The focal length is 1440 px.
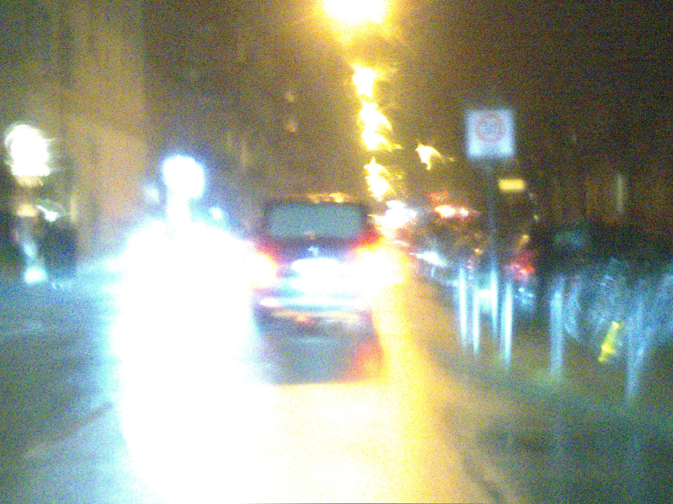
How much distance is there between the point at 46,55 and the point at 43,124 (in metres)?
2.19

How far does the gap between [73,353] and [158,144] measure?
3744cm

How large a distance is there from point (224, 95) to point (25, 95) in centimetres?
3803

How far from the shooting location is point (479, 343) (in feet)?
60.5

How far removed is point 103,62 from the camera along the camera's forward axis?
45976mm

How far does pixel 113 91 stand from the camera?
47603 mm

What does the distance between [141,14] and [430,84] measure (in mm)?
36114

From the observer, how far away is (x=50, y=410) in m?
11.8

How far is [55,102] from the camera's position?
36222 mm

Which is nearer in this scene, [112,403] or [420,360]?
[112,403]

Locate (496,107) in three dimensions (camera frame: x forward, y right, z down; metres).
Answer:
(18.44, 2.05, -1.84)

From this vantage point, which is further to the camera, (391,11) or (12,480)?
(391,11)

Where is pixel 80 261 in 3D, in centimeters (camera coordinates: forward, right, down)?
(3384, -598, 21)

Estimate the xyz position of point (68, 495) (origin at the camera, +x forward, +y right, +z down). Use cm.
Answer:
(825, -153, 138)

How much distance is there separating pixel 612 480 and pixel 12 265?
90.7 ft

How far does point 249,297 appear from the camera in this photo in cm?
2002

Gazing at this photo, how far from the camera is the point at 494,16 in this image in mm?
18327

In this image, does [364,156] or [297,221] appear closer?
[364,156]

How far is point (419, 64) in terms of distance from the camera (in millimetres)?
18458

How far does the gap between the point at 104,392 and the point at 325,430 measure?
3052mm

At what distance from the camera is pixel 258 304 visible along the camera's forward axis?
1981 centimetres

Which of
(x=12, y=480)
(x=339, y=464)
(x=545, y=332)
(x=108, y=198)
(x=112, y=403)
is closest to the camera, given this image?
(x=12, y=480)

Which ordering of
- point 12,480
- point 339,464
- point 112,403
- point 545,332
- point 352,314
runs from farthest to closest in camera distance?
point 352,314 → point 545,332 → point 112,403 → point 339,464 → point 12,480
